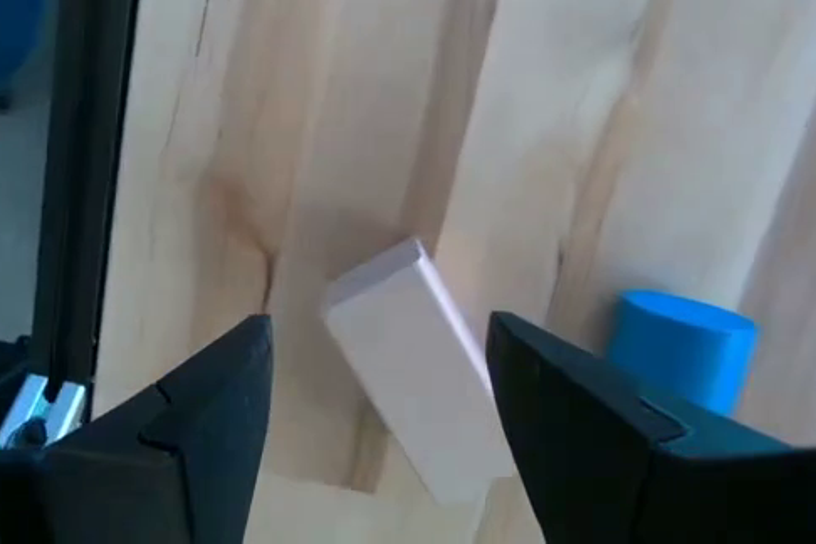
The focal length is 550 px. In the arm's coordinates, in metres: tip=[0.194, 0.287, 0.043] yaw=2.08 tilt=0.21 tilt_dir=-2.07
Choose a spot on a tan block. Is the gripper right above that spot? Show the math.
Tan block: at (412, 366)
Where the gripper would land: (389, 296)
Error right in the picture ≈ 0.007 m
Error up in the picture ≈ -0.019 m
Picture right, in the arm's axes = (cos(yaw), sin(yaw)) = (cos(2.08), sin(2.08)) = (-0.487, 0.873)
Picture up, in the arm's axes = (-sin(yaw), cos(yaw)) = (-0.873, -0.487)
Move = error right × picture right + error up × picture up = 0.007 × (-0.487, 0.873) + (-0.019) × (-0.873, -0.487) = (0.013, 0.015) m
New position = tip + move = (0.194, 0.287) + (0.013, 0.015) = (0.207, 0.302) m
Distance to move = √(0.013² + 0.015²) = 0.01985 m
Lined up (within 0.02 m)? 0.01985 < 0.02, so yes
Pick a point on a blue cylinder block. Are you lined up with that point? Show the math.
Blue cylinder block: at (682, 351)
Where the gripper would land: (389, 296)
Error right in the picture ≈ 0.072 m
Error up in the picture ≈ -0.012 m
Picture right, in the arm's axes = (cos(yaw), sin(yaw)) = (cos(2.08), sin(2.08)) = (-0.487, 0.873)
Picture up, in the arm's axes = (-sin(yaw), cos(yaw)) = (-0.873, -0.487)
Move = error right × picture right + error up × picture up = 0.072 × (-0.487, 0.873) + (-0.012) × (-0.873, -0.487) = (-0.025, 0.069) m
New position = tip + move = (0.194, 0.287) + (-0.025, 0.069) = (0.169, 0.356) m
Distance to move = √((-0.025)² + 0.069²) = 0.073 m
Lined up (within 0.02 m)? 0.073 ≥ 0.02, so no
